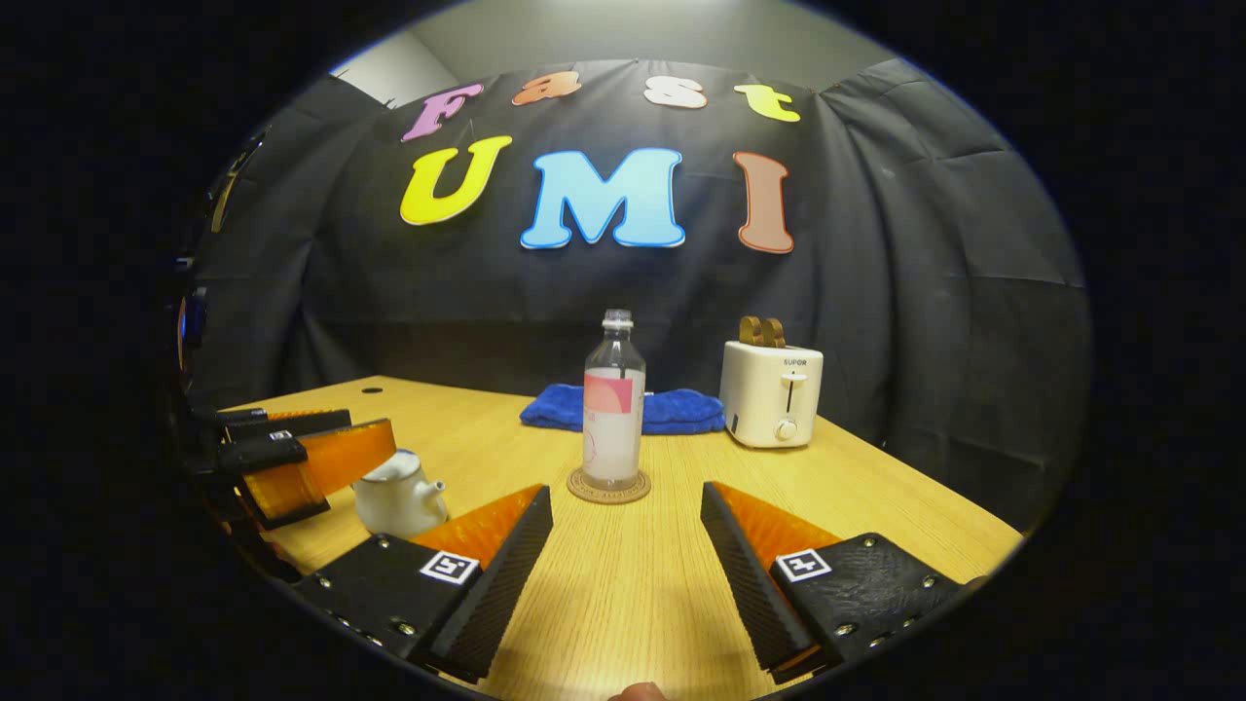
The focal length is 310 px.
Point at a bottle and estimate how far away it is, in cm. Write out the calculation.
Pixel: (616, 363)
Edges: (584, 397), (643, 401)
Size in pixels = √((643 - 584)² + (401 - 397)²) = 59 px
Real size ≈ 5.2 cm
Depth = focal length × real size / size in pixels = 310 × 5.2 / 59 = 27.3 cm
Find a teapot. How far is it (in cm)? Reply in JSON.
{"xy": [400, 507], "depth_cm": 14.7}
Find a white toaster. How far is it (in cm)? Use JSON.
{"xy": [772, 376], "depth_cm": 38.1}
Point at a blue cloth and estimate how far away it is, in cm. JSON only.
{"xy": [681, 412], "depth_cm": 49.7}
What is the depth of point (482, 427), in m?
0.459
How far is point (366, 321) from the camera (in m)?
0.667
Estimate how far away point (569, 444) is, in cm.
42.5
